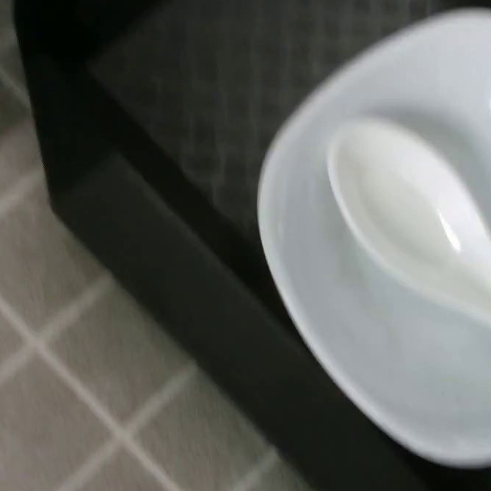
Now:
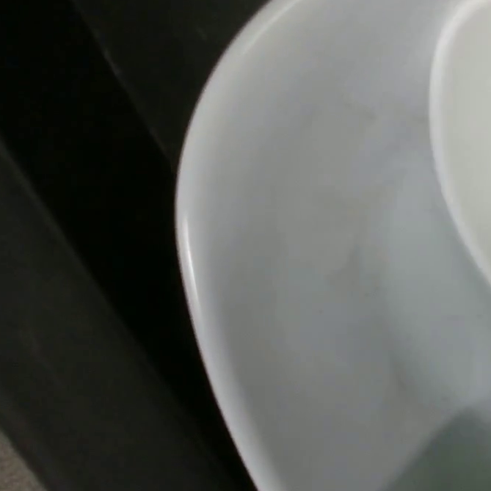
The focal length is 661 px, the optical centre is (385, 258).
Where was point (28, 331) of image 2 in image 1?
[231, 319]
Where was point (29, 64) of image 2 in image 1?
[196, 210]
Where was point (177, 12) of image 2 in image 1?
[247, 178]
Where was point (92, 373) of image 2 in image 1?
[263, 333]
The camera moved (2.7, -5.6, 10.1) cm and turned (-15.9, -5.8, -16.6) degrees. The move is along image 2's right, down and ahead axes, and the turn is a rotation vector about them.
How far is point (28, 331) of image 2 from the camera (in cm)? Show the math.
In image 1: (231, 319)
Lens distortion: small
Corrected for the turn = (231, 319) rotated by (15.9, 5.8, 16.6) degrees = (313, 99)
Disparity in x = 313 − 28 = 285 px
Pixels from centre = 313 − 385 = -72 px
Depth = (focal length × move right − pixels from centre × move ahead) / disparity = (661 × 2.7 − (-72) × 10.1) / 285 = (1784.7 − (-727.2)) / 285 = 2511.9 / 285 = 8.8 cm
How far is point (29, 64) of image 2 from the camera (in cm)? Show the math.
In image 1: (196, 210)
Lens distortion: small
Corrected for the turn = (196, 210) rotated by (15.9, 5.8, 16.6) degrees = (305, -24)
Disparity in x = 305 − 29 = 276 px
Pixels from centre = 305 − 385 = -80 px
Depth = (focal length × move right − pixels from centre × move ahead) / disparity = (661 × 2.7 − (-80) × 10.1) / 276 = (1784.7 − (-808)) / 276 = 2592.7 / 276 = 9.4 cm
